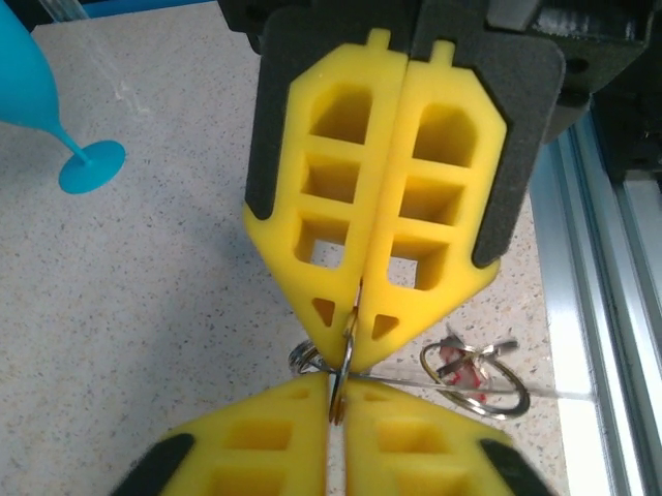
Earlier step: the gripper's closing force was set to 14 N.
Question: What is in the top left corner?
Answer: It is a bright blue object with a stem and a round base, like a goblet.

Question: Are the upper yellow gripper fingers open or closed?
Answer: The upper yellow gripper fingers are closed together.

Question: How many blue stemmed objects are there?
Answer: There is one blue stemmed object.

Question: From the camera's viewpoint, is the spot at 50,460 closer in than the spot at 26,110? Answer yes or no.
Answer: yes

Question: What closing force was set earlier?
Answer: 14 N

